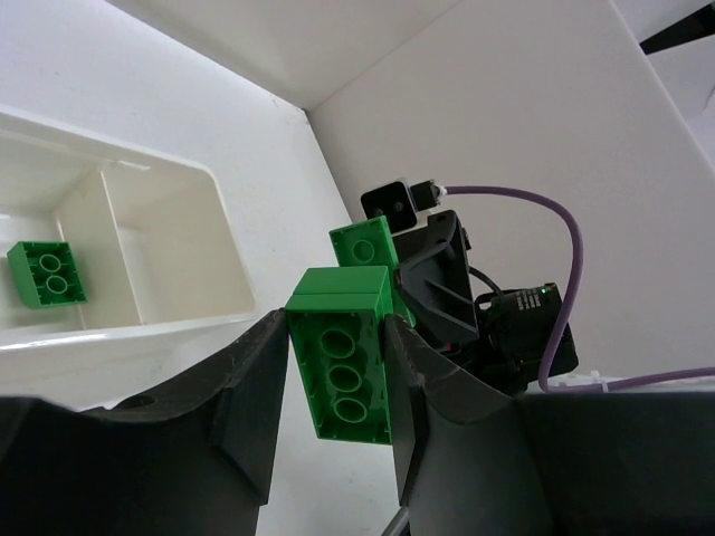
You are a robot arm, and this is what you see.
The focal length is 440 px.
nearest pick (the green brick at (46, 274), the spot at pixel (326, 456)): green brick at (46, 274)
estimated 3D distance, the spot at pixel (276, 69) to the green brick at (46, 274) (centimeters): 59.5
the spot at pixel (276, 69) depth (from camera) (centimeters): 76.1
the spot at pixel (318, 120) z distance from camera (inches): 36.1
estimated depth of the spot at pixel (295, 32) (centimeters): 69.7
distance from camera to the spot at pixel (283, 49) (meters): 0.723
